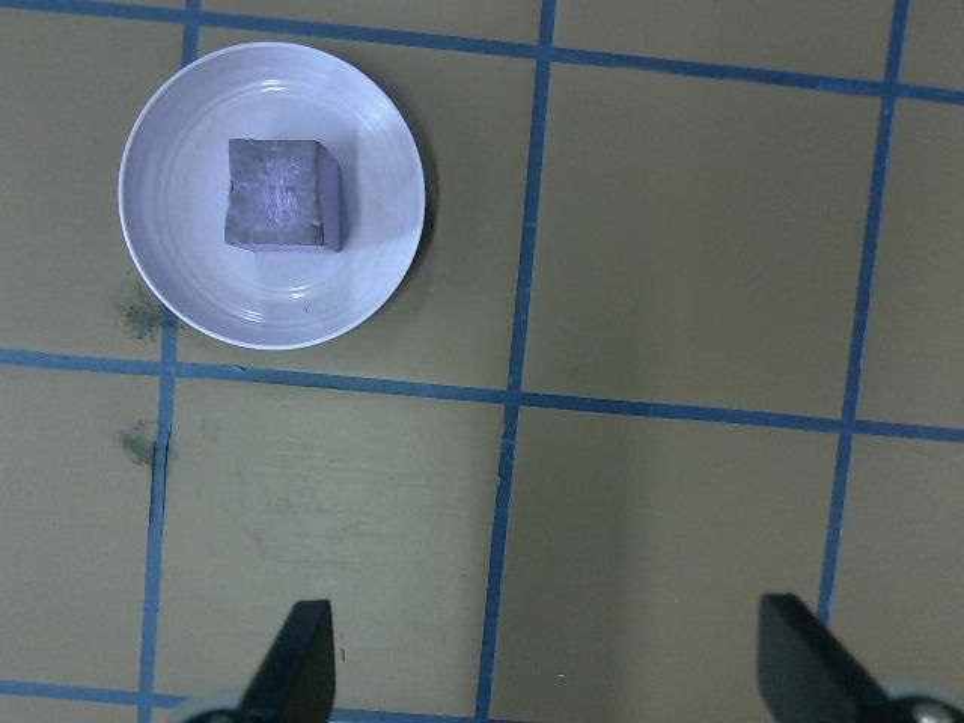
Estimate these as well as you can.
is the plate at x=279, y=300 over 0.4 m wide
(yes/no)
no

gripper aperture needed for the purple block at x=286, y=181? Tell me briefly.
0.070 m wide.

